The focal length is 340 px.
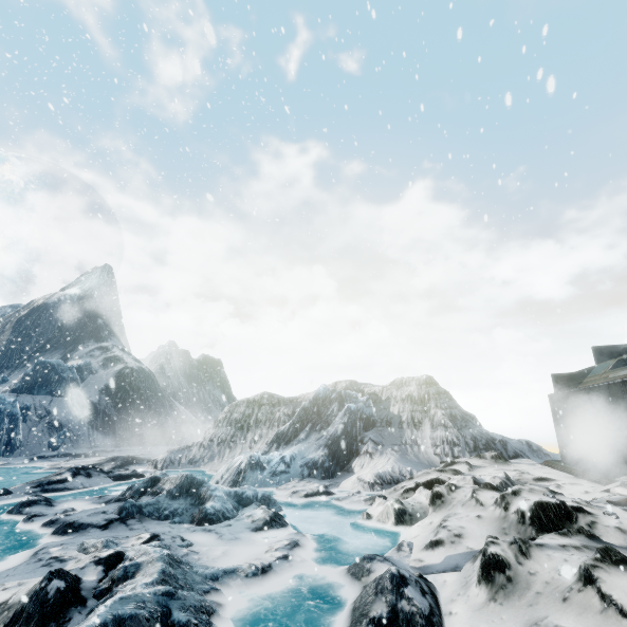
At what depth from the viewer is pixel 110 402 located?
4035cm

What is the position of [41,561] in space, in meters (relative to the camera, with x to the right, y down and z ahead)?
(-5.35, 4.92, 6.64)

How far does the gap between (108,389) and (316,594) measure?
44.1 meters

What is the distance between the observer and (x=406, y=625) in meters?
4.37

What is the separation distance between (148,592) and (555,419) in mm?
15863

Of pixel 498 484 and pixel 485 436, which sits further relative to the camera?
pixel 485 436

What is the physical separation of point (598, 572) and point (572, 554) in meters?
0.81

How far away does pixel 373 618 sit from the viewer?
14.6ft

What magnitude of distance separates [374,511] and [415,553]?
11.5 ft

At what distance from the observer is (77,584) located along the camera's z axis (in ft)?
17.7

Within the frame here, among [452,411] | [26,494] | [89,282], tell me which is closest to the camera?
[26,494]

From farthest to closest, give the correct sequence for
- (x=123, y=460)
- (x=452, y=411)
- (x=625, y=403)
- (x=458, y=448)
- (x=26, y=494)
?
(x=123, y=460) → (x=452, y=411) → (x=458, y=448) → (x=26, y=494) → (x=625, y=403)

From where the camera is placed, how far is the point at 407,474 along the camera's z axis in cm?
1470

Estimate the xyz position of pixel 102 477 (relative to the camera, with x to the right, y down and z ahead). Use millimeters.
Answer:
(-10405, 8146, 16650)

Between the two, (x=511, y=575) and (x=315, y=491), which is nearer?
(x=511, y=575)

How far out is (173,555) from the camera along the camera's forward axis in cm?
625

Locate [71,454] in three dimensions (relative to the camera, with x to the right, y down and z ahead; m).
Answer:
(-19.88, 11.68, 27.84)

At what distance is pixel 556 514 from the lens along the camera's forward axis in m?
6.33

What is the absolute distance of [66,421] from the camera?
3551 cm

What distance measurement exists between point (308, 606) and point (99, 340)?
2293 inches

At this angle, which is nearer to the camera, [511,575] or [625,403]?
[511,575]

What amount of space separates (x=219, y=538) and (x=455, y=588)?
18.1 feet

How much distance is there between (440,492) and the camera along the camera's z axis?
31.1ft
